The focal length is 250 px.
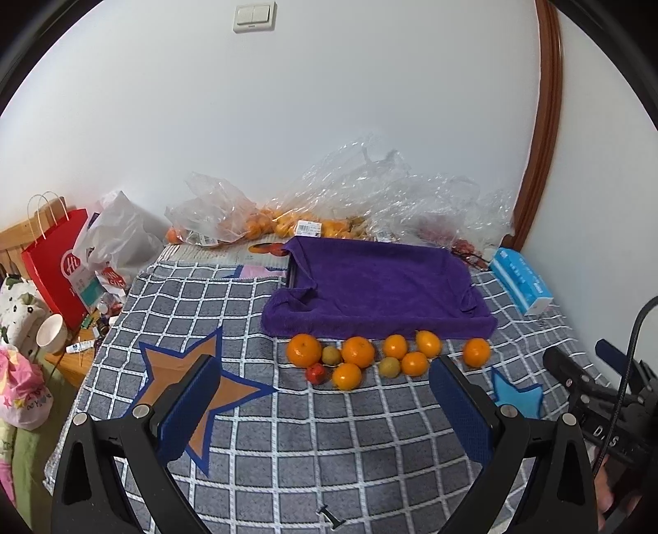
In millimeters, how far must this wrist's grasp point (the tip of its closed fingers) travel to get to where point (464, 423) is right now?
79

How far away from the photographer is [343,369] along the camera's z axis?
0.27 meters

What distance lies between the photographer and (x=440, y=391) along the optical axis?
95mm

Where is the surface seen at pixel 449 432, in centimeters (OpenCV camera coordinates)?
(14.0, 16.6, 22.6)

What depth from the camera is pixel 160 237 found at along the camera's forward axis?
583mm

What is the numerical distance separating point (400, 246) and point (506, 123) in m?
0.50

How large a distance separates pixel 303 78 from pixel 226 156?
24.4 cm

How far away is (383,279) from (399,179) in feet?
0.69

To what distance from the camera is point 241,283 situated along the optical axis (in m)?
0.40

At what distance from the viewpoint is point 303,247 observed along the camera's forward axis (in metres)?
0.46

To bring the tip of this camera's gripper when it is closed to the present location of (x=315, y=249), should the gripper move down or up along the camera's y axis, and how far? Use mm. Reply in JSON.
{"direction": "up", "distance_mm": 101}

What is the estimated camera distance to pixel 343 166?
0.47 m

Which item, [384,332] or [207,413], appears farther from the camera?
[384,332]

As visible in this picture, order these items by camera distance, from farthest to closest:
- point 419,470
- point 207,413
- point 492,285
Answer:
point 492,285 > point 207,413 > point 419,470

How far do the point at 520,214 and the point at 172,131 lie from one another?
97.3 cm

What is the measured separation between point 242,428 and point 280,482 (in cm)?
6.9

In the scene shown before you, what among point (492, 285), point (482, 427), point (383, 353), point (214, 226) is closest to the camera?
point (482, 427)

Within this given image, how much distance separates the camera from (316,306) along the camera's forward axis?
0.36m

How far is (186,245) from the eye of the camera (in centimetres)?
48.0

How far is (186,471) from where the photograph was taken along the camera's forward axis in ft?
0.56

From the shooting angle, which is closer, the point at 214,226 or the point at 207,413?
the point at 207,413

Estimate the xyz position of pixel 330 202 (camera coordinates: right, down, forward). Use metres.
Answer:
(0.010, -0.173, 0.511)

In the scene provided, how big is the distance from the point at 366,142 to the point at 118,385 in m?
0.63

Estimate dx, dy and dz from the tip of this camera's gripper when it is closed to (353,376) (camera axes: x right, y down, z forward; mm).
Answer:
(32, 67, 137)

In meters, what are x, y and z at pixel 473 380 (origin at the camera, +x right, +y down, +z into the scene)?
(0.203, 0.131, 0.287)

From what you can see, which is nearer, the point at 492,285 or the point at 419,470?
the point at 419,470

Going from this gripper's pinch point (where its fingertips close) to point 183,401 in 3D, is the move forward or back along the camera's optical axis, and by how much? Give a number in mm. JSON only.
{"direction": "back", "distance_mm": 59}
